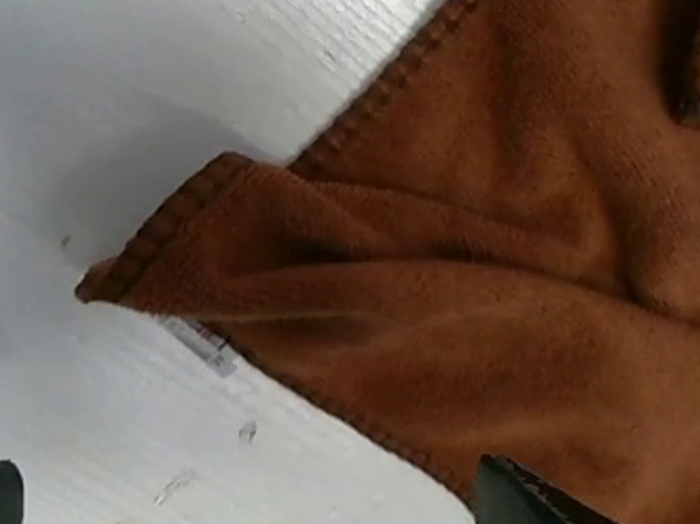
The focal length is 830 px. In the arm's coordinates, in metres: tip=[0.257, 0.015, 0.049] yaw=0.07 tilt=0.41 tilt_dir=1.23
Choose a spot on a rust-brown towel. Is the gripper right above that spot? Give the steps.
Rust-brown towel: at (622, 241)
Spot straight below the gripper: (224, 363)
Gap right in the picture ≈ 0.090 m
Gap up in the picture ≈ 0.026 m
Picture right, in the arm's axes = (cos(yaw), sin(yaw)) = (cos(0.07), sin(0.07)) = (0.998, 0.070)
Picture up, in the arm's axes = (-sin(yaw), cos(yaw)) = (-0.070, 0.998)
Move = gap right * picture right + gap up * picture up = 0.090 * (0.998, 0.070) + 0.026 * (-0.070, 0.998) = (0.088, 0.032) m
Goal = tip + move = (0.257, 0.015) + (0.088, 0.032) = (0.345, 0.047) m
Distance to move = sqrt(0.088^2 + 0.032^2) = 0.094 m
Lined up (within 0.02 m)? 0.094 >= 0.02, so no
